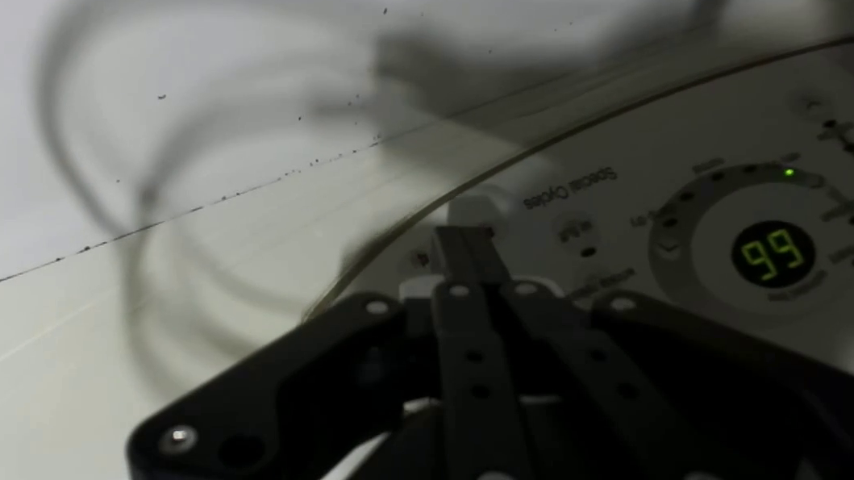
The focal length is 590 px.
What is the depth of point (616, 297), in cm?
12.3
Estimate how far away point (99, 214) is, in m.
0.223
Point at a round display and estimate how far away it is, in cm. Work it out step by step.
Position in the image: (773, 247)
Edges: (731, 254), (814, 254)
Apparent span = 814 - 731 = 83 px
Physical span ≈ 3.2 cm
Distance = focal length * physical span / apparent span = 590 * 3.2 / 83 = 22.7 cm
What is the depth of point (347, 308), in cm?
12.0
